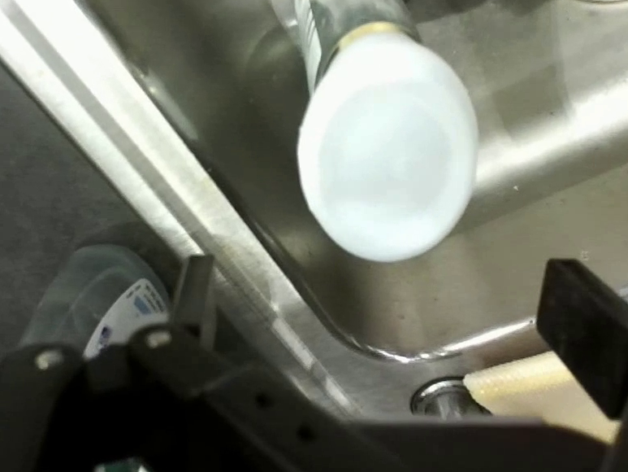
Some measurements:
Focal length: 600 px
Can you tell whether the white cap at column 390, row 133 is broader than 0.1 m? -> no
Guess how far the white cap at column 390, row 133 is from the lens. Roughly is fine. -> Roughly 16 cm from the viewpoint.
